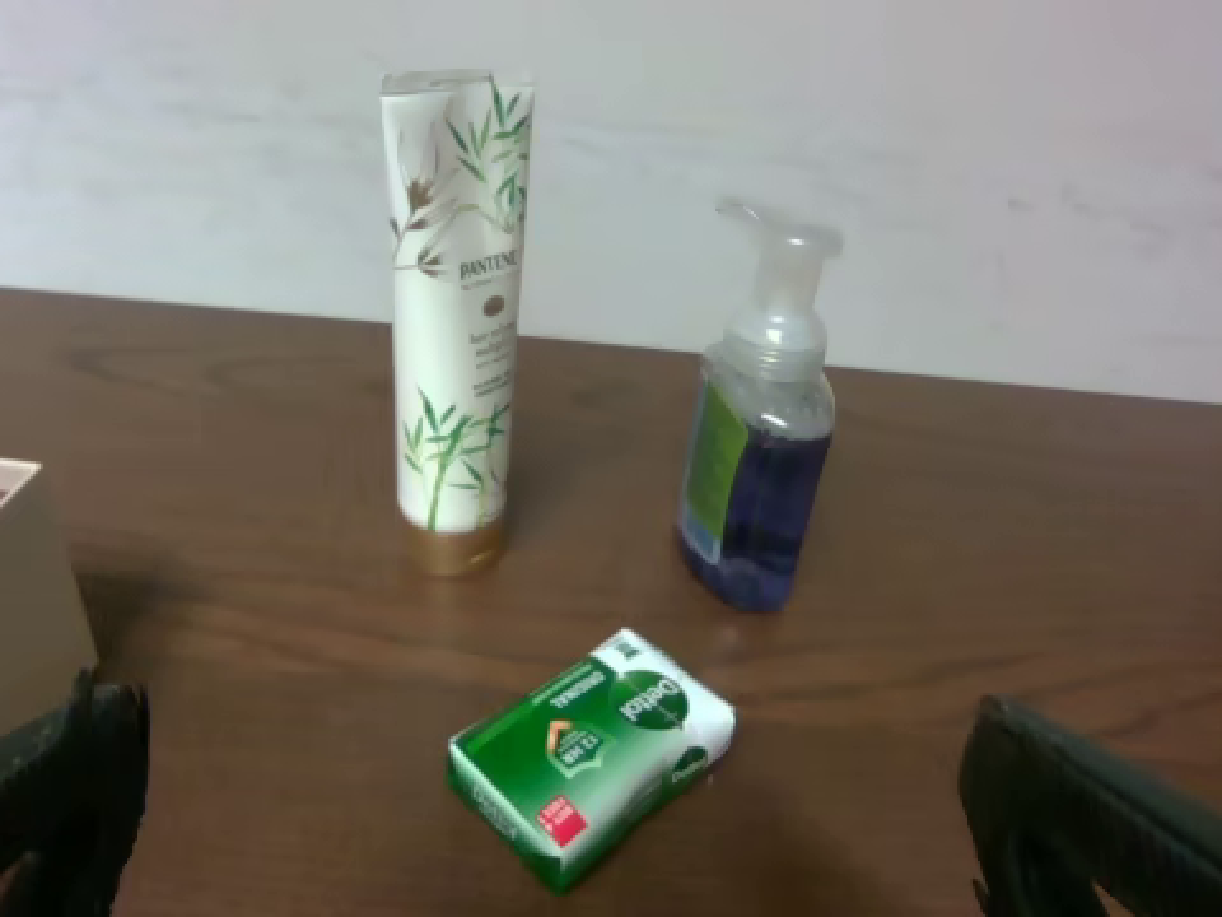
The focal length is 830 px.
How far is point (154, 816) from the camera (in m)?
0.266
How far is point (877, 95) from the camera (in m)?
0.521
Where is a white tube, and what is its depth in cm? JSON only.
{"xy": [454, 304], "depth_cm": 31.3}
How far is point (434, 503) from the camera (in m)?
0.360
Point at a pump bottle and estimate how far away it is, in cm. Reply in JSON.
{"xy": [757, 459], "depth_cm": 33.5}
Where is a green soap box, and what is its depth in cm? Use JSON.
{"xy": [591, 750], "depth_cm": 26.5}
